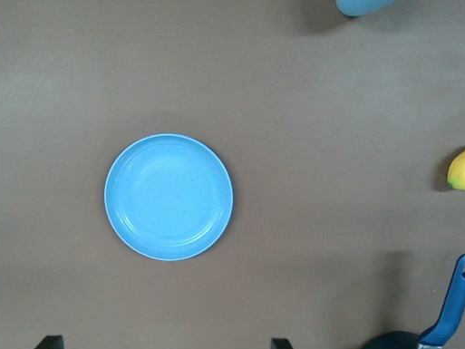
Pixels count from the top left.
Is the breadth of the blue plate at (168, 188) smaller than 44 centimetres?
yes
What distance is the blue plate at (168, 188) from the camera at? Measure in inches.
22.0 inches
